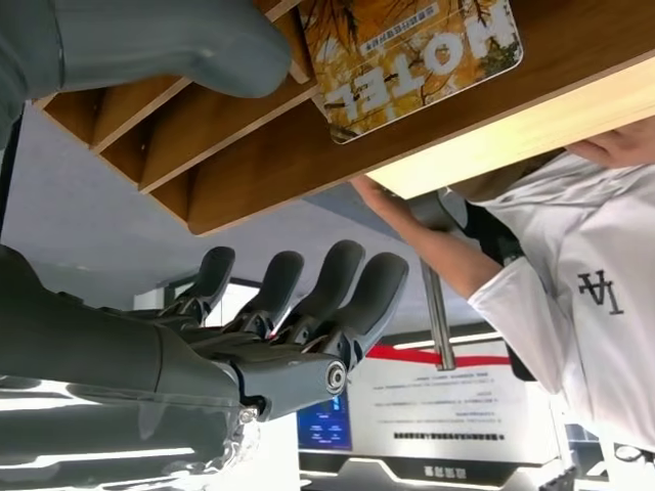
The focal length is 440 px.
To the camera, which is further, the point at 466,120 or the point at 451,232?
the point at 451,232

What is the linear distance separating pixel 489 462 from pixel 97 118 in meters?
6.099

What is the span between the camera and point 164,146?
168mm

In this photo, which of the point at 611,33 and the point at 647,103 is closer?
the point at 611,33

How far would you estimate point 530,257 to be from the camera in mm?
790

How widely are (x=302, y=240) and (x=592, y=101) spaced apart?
88.68 inches

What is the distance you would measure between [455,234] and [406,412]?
18.237 ft

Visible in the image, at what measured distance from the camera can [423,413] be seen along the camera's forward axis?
578.4cm

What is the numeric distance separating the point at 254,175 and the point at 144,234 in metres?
2.309

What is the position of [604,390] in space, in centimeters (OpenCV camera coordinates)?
(40.0, 21.1, 66.7)

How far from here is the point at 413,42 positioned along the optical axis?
0.110 m

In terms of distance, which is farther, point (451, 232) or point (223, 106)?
point (451, 232)

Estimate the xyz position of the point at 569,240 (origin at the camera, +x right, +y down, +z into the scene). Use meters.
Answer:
(0.376, -0.007, 0.719)

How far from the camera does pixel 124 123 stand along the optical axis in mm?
146

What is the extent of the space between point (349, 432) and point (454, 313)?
2.398 metres

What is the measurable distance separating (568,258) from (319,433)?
5.955 m

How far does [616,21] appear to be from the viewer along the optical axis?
11.0 centimetres

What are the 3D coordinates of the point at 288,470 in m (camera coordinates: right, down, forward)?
(-0.284, 1.603, 3.095)

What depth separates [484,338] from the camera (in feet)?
17.001

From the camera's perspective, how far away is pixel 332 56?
12.1 centimetres

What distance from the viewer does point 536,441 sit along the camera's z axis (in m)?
5.251

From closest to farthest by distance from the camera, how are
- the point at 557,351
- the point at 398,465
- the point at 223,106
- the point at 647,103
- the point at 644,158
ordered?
1. the point at 223,106
2. the point at 647,103
3. the point at 644,158
4. the point at 557,351
5. the point at 398,465

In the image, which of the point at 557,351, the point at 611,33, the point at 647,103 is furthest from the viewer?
the point at 557,351
